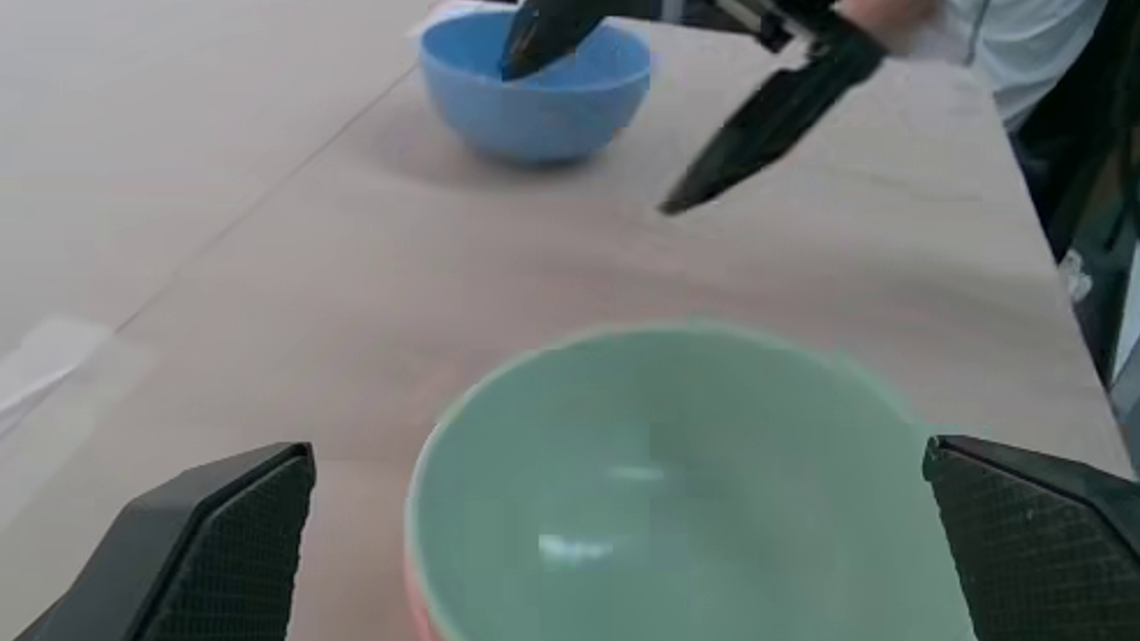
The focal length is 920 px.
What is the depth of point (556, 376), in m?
0.255
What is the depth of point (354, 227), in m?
0.425
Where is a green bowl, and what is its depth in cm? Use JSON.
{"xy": [680, 554], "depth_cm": 25.9}
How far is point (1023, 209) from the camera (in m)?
0.482
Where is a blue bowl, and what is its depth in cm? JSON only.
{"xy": [563, 114], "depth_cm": 44.5}
